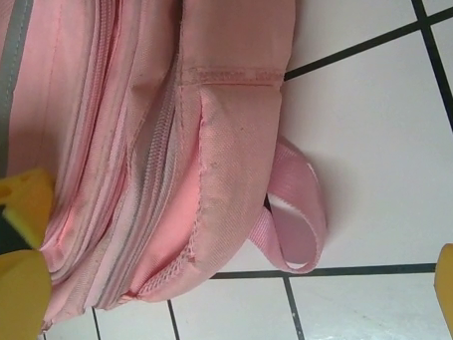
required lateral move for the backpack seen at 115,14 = left
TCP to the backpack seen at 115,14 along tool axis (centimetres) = 10
